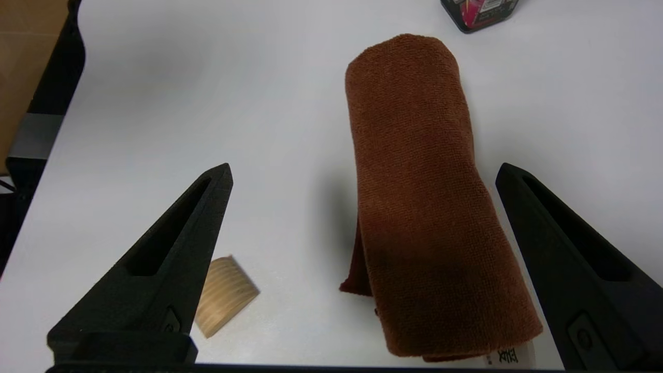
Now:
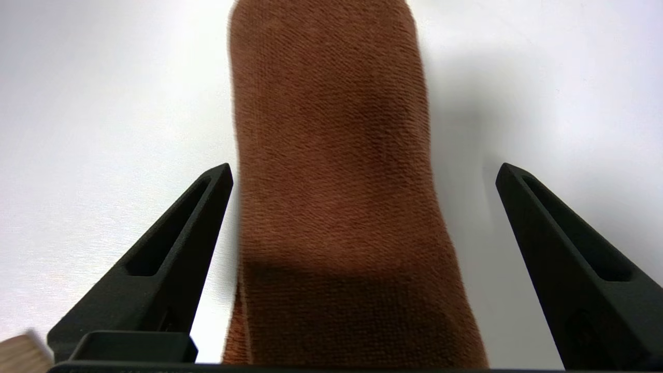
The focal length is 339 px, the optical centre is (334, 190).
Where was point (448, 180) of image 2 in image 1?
[490, 166]
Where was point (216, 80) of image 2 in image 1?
[325, 106]
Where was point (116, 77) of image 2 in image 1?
[264, 108]
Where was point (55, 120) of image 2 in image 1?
[230, 135]
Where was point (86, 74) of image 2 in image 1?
[247, 107]
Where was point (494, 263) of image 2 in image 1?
hidden
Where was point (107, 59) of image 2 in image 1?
[258, 97]
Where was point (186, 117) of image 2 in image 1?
[308, 130]
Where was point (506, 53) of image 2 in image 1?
[530, 77]
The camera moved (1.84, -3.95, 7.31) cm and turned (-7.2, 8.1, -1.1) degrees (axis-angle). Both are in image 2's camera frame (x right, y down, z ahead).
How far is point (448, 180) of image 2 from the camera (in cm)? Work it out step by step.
In image 1: (490, 166)
Lens distortion: small
Corrected for the turn = (490, 166) rotated by (7.2, -8.1, 1.1) degrees = (438, 127)
Shift in y = 127 - 180 = -53 px
Pixels from centre = 127 - 190 = -63 px
Depth = (focal length × move down - pixels from centre × move ahead) / shift = (339 × (-3.95) - (-63) × 7.31) / (-53) = (-1339.05 - (-460.53)) / (-53) = -878.52 / (-53) = 16.6 cm
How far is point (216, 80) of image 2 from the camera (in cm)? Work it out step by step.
In image 1: (325, 106)
Lens distortion: small
Corrected for the turn = (325, 106) rotated by (7.2, -8.1, 1.1) degrees = (277, 57)
Shift in x = 277 - 216 = 61 px
Pixels from centre = 277 - 334 = -57 px
Depth = (focal length × move right - pixels from centre × move ahead) / shift = (339 × 1.84 - (-57) × 7.31) / 61 = (623.76 - (-416.67)) / 61 = 1040.43 / 61 = 17.1 cm
